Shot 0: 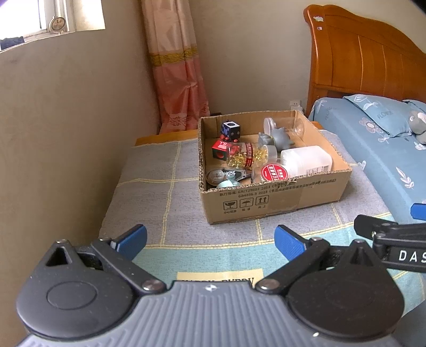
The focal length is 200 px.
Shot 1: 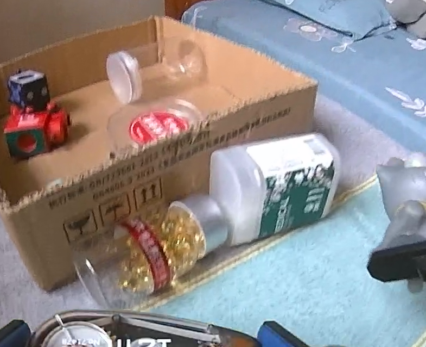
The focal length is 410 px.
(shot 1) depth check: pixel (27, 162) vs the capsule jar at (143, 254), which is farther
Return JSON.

{"estimate": "pixel (27, 162)"}

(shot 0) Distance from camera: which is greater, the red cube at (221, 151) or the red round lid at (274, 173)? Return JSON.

{"estimate": "red cube"}

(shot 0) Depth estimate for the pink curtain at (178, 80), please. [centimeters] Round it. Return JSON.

{"estimate_cm": 84}

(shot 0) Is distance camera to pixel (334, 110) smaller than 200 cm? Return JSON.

{"estimate": true}

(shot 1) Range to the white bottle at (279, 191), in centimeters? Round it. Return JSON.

{"estimate_cm": 26}

